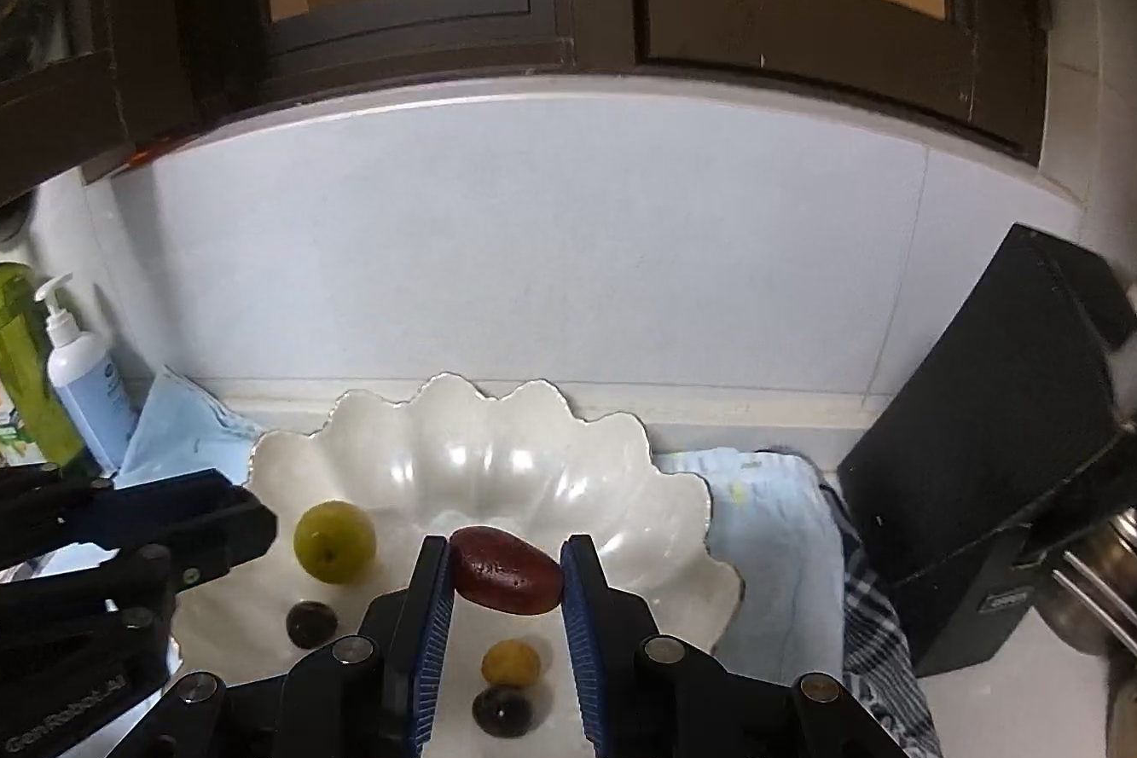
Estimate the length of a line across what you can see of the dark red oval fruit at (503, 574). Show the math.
True size ≈ 2.0 cm
Endpoints: (492, 609), (516, 536)
Size in pixels = √((516 - 492)² + (609 - 536)²) = 77 px
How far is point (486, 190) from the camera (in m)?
0.276
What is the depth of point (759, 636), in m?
0.243
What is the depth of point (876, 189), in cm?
23.2
